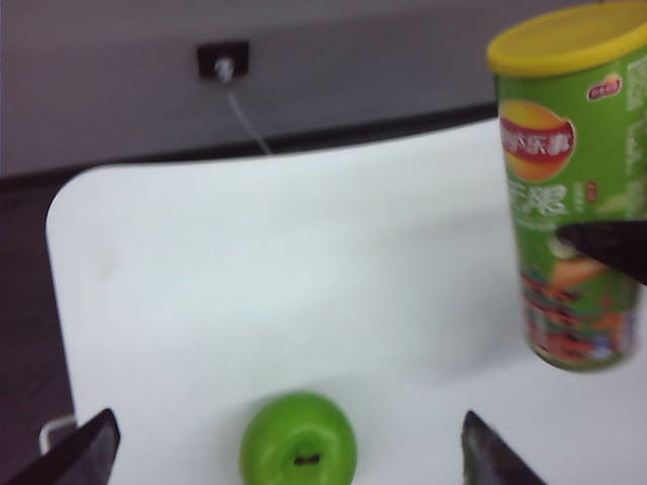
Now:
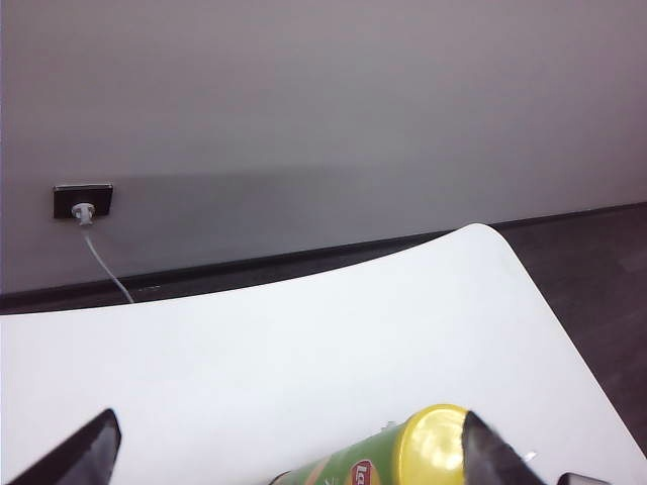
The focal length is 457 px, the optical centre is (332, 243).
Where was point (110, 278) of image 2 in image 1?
[253, 138]
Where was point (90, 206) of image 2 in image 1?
[230, 64]
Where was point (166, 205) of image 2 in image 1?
[300, 61]
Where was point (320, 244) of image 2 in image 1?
[466, 104]
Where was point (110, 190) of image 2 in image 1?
[247, 45]
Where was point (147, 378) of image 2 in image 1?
[270, 227]
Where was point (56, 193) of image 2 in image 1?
[198, 52]
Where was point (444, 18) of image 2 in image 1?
out of view
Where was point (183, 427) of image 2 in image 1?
[302, 274]
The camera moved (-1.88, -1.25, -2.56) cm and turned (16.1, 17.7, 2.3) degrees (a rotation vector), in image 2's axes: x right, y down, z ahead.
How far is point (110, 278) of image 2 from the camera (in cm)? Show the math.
Match in image 1: (253, 138)
Lens distortion: small
Corrected for the turn = (253, 138) rotated by (-16.1, -17.7, -2.3) degrees = (95, 272)
Parallax in x = 95 − 110 = -15 px
Pixels from centre = 95 − 332 = -237 px
Depth = (focal length × move right − pixels from centre × move ahead) ÷ parallax = (457 × (-1.88) − (-237) × (-2.56)) ÷ (-15) = (-859.16 − 606.72) ÷ (-15) = -1465.88 ÷ (-15) = 97.7 cm
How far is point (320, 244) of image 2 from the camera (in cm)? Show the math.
Match in image 1: (466, 104)
Lens distortion: small
Corrected for the turn = (466, 104) rotated by (-16.1, -17.7, -2.3) degrees = (315, 238)
Parallax in y = 238 − 244 = -6 px, too small to triangulate
Estimated depth ≈ 129.6 cm
